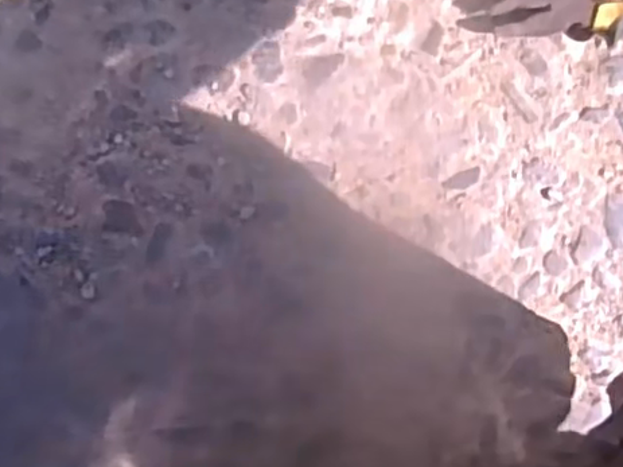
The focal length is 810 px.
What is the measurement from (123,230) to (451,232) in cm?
22.3

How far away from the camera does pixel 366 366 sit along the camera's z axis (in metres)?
0.569

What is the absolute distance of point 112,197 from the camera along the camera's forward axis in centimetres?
56.3

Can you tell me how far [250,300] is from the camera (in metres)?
0.571

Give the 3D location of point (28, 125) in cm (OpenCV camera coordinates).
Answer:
(-18.6, -7.2, 56.0)

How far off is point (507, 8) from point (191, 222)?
252mm

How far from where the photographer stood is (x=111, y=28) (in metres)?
0.539

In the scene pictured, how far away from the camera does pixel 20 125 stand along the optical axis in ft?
1.840

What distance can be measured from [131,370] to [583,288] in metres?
0.319

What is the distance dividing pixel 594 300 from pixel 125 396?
0.333m

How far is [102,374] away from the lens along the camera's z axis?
58.2 centimetres

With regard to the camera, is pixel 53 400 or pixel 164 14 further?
pixel 53 400

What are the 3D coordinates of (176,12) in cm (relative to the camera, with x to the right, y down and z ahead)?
(-8.5, -14.3, 53.4)

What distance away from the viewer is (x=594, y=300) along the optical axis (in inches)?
21.57

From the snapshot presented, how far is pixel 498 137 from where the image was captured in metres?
0.527

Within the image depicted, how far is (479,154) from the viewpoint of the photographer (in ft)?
1.739

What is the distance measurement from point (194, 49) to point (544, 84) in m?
0.230

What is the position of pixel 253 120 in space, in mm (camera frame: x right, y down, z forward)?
(-37, -75, 543)

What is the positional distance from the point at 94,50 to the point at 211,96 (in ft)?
0.264
